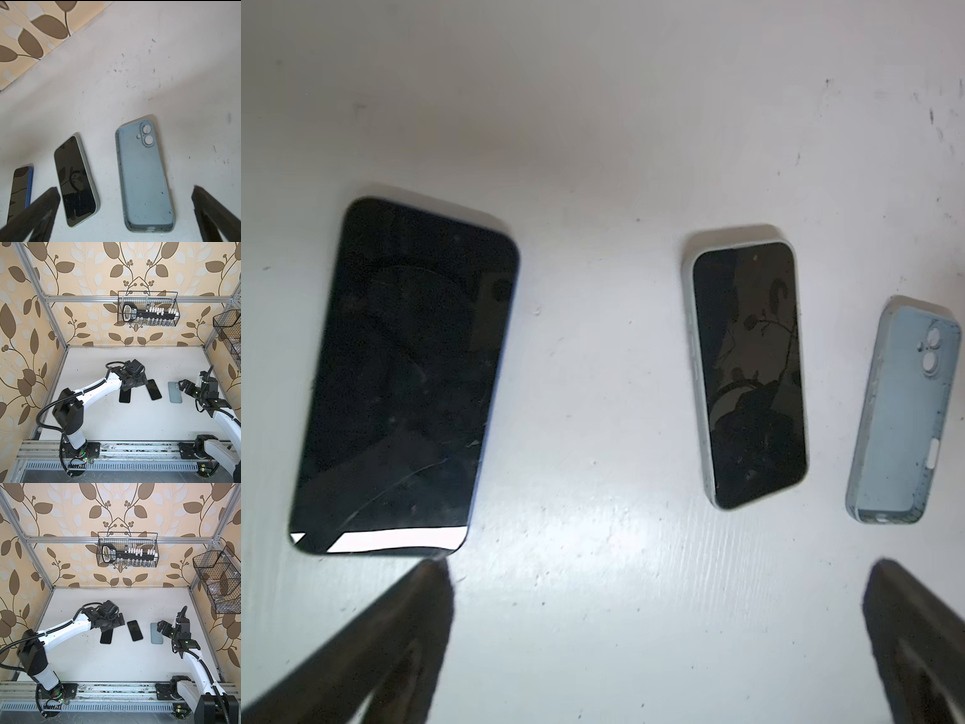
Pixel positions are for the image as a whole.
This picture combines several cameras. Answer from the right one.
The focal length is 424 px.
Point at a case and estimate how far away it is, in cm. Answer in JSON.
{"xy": [902, 414], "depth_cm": 31.7}
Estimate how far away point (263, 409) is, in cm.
17.6
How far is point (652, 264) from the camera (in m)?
0.23
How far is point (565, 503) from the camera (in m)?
0.23
